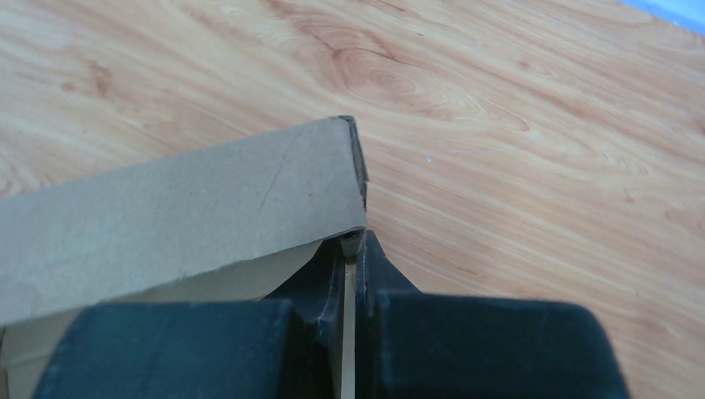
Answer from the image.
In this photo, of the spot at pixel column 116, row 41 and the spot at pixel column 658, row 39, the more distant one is the spot at pixel column 658, row 39.
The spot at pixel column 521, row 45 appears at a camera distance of 27.6 cm.
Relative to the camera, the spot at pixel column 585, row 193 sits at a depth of 25.1 cm.
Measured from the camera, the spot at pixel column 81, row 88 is 23.0 cm away.
